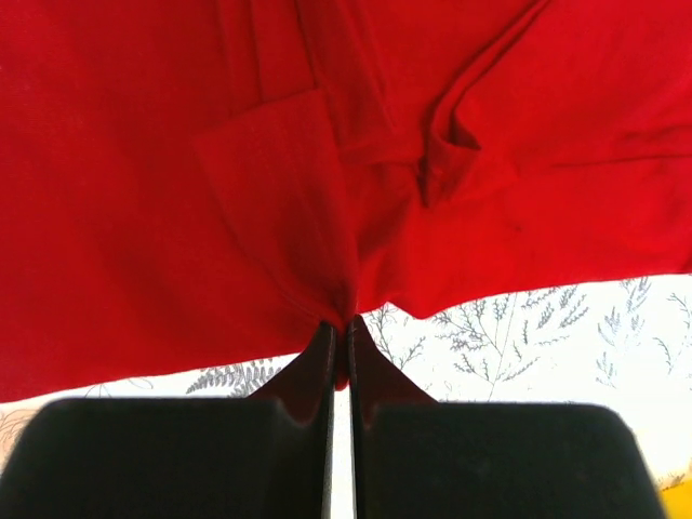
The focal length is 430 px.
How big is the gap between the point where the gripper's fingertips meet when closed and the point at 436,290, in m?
0.072

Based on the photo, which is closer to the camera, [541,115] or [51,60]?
[51,60]

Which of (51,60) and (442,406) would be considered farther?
(51,60)

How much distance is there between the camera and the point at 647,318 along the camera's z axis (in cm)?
26.3

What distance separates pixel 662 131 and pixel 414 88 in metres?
0.129

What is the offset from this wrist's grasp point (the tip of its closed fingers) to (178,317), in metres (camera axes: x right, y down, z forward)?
(-0.069, 0.003, 0.029)

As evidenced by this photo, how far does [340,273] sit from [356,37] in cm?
8.4

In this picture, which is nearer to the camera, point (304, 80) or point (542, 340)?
point (304, 80)

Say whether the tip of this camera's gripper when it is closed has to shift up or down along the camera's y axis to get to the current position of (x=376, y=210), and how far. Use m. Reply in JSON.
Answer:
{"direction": "up", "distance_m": 0.043}

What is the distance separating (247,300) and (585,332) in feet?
0.665

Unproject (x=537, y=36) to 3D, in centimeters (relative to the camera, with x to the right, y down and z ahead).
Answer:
(7.7, -9.1, 16.8)

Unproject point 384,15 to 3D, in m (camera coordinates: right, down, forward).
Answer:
(0.014, -0.091, 0.155)

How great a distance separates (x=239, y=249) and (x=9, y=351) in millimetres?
100

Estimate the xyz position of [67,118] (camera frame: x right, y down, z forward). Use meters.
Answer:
(-0.097, -0.051, 0.146)

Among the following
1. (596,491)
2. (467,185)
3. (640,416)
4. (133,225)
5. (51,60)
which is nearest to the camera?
(596,491)

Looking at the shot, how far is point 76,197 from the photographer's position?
15.6 cm

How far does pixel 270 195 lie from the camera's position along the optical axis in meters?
0.147

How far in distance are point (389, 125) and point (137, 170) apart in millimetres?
97

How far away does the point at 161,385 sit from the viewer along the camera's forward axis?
0.201 meters

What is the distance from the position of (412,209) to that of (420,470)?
16.2 centimetres

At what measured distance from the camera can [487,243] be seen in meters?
0.205

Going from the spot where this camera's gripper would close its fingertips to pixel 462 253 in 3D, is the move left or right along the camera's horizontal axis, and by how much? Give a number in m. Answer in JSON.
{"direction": "right", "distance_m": 0.057}

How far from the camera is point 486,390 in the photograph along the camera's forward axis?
0.254 meters

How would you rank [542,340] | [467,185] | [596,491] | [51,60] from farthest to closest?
[542,340]
[467,185]
[51,60]
[596,491]

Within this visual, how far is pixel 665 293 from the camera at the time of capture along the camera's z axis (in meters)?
0.258

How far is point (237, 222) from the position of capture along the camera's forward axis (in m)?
0.152

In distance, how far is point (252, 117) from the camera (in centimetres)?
14.4
